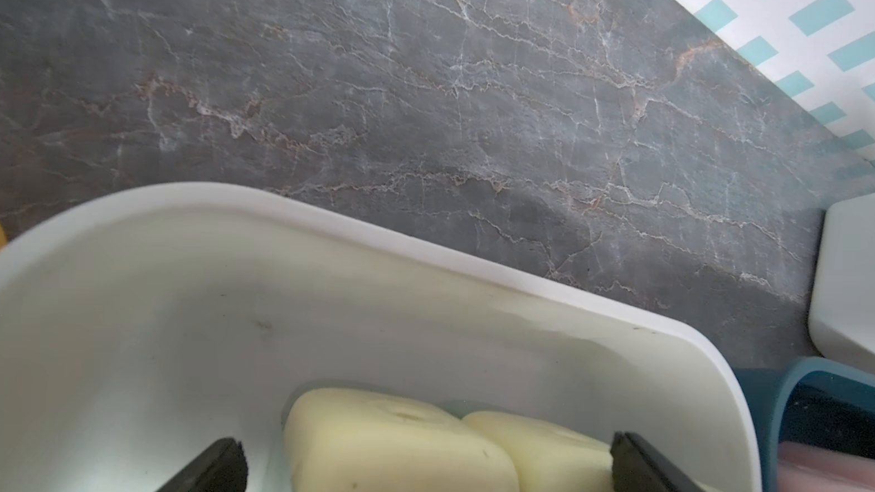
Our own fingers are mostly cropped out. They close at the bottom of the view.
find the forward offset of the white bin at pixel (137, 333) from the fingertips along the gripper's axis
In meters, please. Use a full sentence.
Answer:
To be level with the white bin at pixel (137, 333), the gripper must still advance 0.037 m.
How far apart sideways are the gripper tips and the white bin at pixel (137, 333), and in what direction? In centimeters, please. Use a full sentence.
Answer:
Seen from the wrist camera, the white bin at pixel (137, 333) is offset from the fingertips by 9.6 cm left.
